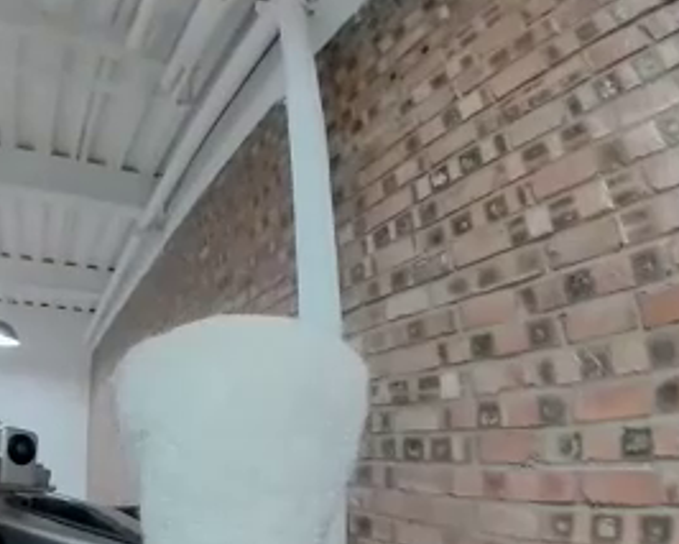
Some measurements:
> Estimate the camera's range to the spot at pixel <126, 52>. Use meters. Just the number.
1.531
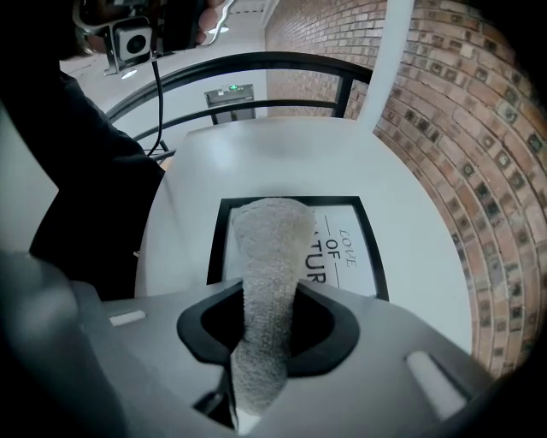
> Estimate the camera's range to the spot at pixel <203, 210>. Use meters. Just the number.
0.173
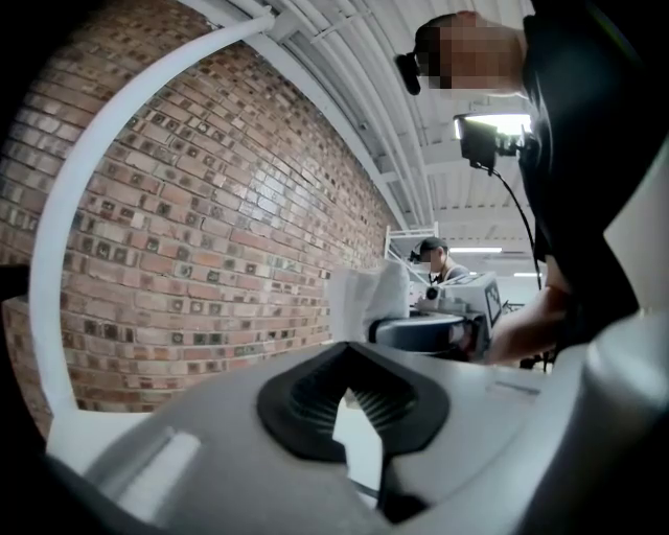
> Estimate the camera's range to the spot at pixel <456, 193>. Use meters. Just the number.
2.384
